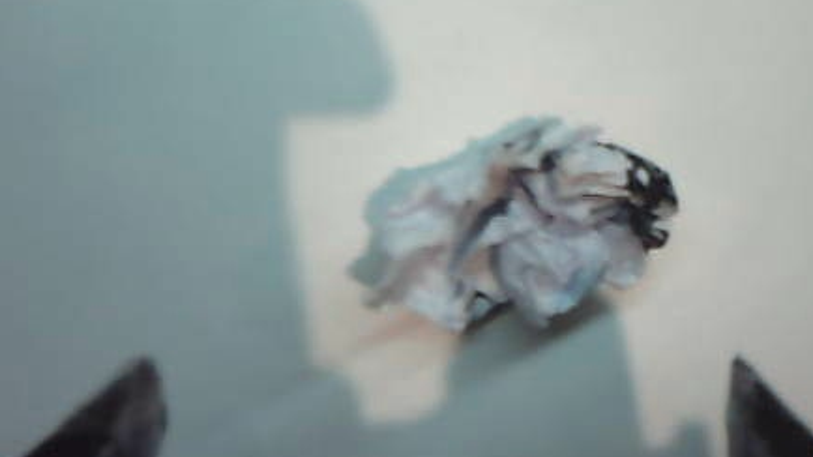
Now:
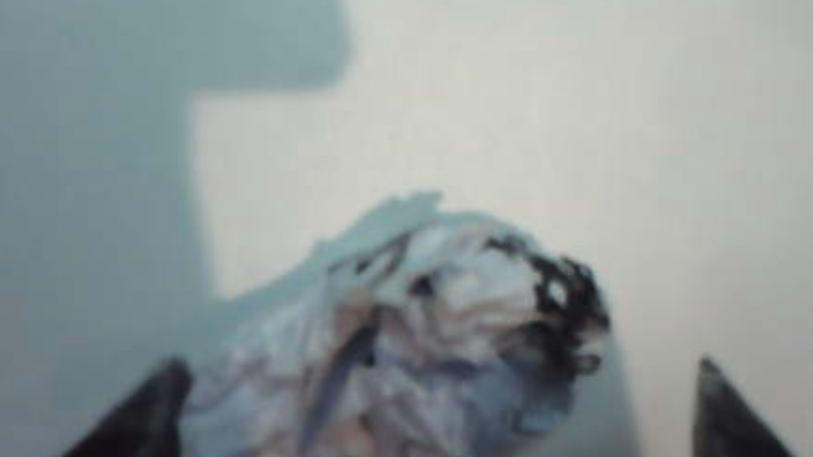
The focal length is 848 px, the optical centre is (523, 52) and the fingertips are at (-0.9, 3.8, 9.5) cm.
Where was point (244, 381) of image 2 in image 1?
[422, 206]
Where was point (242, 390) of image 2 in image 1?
[420, 213]
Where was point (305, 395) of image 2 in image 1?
[460, 227]
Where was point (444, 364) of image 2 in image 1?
[556, 223]
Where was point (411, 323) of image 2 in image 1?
[536, 190]
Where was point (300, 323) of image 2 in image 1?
[461, 176]
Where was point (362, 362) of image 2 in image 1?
[499, 214]
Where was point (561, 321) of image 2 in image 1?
[643, 201]
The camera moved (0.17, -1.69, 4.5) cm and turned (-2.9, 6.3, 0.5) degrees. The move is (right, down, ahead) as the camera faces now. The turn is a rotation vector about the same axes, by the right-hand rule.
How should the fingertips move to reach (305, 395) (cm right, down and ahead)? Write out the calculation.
Same point in image 1: (460, 227)
Lens distortion: small
Corrected for the turn = (460, 227) rotated by (2.9, -6.3, -0.5) degrees = (367, 186)
Parallax in y = 186 - 395 = -209 px
Pixels from centre = 186 - 52 = 134 px
Depth = (focal length · move down - pixels from centre · move ahead) / parallax = (848 · (-1.69) - 134 · 4.5) / (-209) = (-1433.12 - 603) / (-209) = -2036.12 / (-209) = 9.7 cm
Right of the camera = (x - centre x) · depth / focal length = (305 - 523) · 9.7 / 848 = -2.5 cm
Down from the camera = (y - centre y) · depth / focal length = (395 - 52) · 9.7 / 848 = 3.9 cm
From the fingertips = (right, down, depth) - fingertips = (-2.5, 3.9, 9.7) - (-0.9, 3.8, 9.5) = (-1.6, 0.1, 0.2) cm
Between the fingers? yes
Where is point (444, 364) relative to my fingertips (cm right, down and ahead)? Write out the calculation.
Same point in image 1: (556, 223)
Lens distortion: small
Corrected for the turn = (556, 223) rotated by (2.9, -6.3, -0.5) degrees = (464, 179)
Parallax in y = 179 - 364 = -185 px
Pixels from centre = 179 - 52 = 127 px
Depth = (focal length · move down - pixels from centre · move ahead) / parallax = (848 · (-1.69) - 127 · 4.5) / (-185) = (-1433.12 - 571.5) / (-185) = -2004.62 / (-185) = 10.8 cm
Right of the camera = (x - centre x) · depth / focal length = (444 - 523) · 10.8 / 848 = -1.0 cm
Down from the camera = (y - centre y) · depth / focal length = (364 - 52) · 10.8 / 848 = 4.0 cm
From the fingertips = (right, down, depth) - fingertips = (-1.0, 4.0, 10.8) - (-0.9, 3.8, 9.5) = (-0.1, 0.2, 1.3) cm
Between the fingers? maybe
